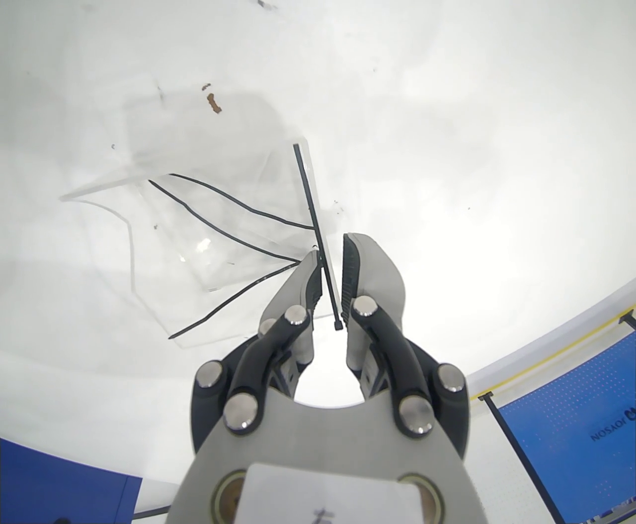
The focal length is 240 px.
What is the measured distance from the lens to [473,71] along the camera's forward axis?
12.2 centimetres

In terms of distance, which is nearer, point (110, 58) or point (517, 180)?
point (110, 58)

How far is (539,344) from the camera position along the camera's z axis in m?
1.87

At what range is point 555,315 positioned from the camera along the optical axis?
257 millimetres

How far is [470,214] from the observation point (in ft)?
0.53

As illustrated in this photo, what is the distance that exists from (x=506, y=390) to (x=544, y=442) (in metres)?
0.50

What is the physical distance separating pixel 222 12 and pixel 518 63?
0.17 metres

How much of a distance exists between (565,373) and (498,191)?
3.05 metres

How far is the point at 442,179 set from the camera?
15.1 centimetres

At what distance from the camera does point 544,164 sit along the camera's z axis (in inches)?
5.91

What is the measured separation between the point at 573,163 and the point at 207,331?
29.8 cm

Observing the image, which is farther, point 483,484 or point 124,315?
point 483,484

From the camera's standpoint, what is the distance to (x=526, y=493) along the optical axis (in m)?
1.67

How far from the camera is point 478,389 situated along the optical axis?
7.163ft

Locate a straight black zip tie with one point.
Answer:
[309, 196]

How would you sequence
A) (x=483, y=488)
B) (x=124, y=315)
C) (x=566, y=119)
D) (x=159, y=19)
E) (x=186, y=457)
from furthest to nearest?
(x=483, y=488) > (x=186, y=457) > (x=124, y=315) > (x=566, y=119) > (x=159, y=19)

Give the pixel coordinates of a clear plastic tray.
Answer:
(99,186)

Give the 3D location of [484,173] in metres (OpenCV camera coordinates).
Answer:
(0.106, -0.052, 0.150)

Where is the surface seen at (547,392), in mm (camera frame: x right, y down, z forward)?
(2073, 1284, 2008)
